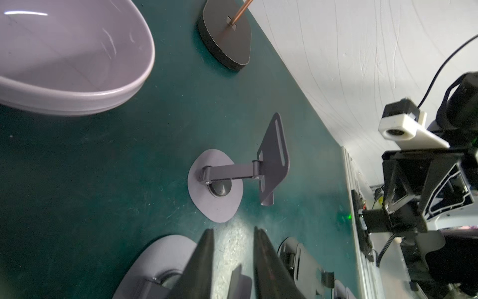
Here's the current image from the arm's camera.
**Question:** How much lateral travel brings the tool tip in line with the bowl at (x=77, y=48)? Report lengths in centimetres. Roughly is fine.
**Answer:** 14 centimetres to the left

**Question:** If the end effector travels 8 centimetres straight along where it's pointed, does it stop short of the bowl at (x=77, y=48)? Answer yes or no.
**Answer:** Yes

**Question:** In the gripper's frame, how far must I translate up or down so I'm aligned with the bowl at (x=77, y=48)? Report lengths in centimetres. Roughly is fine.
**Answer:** 9 centimetres up

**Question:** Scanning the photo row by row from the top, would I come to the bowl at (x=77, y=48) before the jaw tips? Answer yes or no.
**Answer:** Yes

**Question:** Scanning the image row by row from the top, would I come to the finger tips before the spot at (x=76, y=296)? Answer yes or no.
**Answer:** Yes

